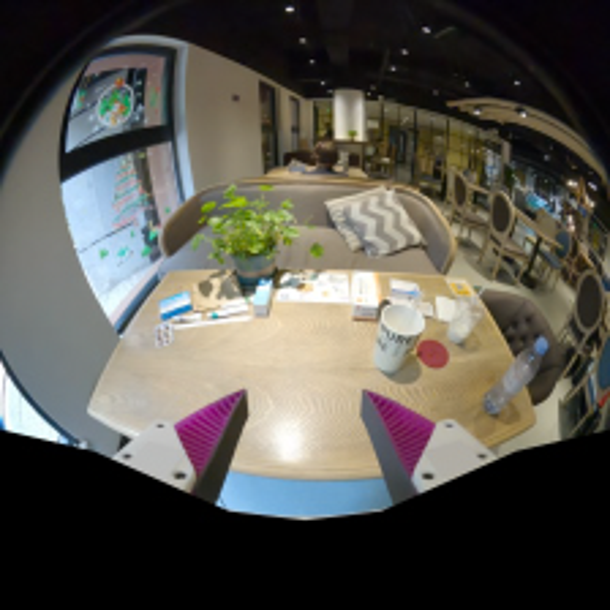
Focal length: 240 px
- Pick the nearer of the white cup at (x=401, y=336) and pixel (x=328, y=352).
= white cup at (x=401, y=336)
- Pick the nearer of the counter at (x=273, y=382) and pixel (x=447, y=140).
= counter at (x=273, y=382)
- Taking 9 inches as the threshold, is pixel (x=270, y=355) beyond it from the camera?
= Yep
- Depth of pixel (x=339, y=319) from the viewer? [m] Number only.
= 0.618
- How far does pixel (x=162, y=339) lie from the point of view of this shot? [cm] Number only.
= 56.1
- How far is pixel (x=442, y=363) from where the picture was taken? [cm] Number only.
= 49.5
